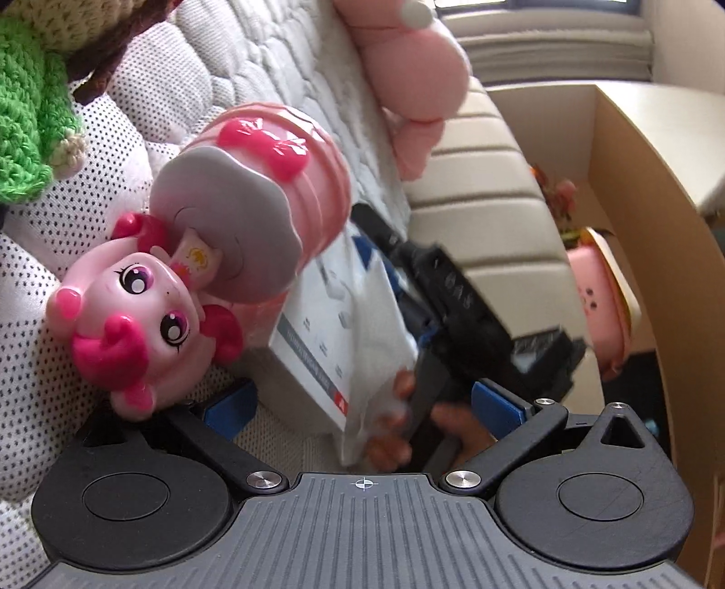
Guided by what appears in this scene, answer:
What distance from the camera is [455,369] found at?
20.5cm

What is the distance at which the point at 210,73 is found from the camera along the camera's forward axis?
0.156 metres

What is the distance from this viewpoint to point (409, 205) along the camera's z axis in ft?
2.469

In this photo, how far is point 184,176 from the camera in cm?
8.2

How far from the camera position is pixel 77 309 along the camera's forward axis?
64 millimetres

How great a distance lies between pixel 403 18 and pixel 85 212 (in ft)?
1.838

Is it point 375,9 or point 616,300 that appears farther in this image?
point 616,300

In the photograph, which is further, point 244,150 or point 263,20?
point 263,20

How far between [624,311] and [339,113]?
0.690 meters

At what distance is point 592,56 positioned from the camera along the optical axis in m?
1.294

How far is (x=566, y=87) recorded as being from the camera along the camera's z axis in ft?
3.286

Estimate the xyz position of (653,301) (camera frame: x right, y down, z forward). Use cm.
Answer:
(112.3, 1.1, 95.0)

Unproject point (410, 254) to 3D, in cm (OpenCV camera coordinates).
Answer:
(2.7, -2.5, 19.3)

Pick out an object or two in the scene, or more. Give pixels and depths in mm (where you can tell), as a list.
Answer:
- white tissue box [317,345]
- padded headboard [476,227]: 674 mm
- pink pig-girl container [254,195]: 84 mm

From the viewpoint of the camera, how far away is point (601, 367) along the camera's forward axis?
25.32 inches

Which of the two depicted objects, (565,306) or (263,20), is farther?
(565,306)

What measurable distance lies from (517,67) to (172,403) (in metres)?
2.186

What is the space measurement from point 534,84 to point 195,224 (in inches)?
57.95
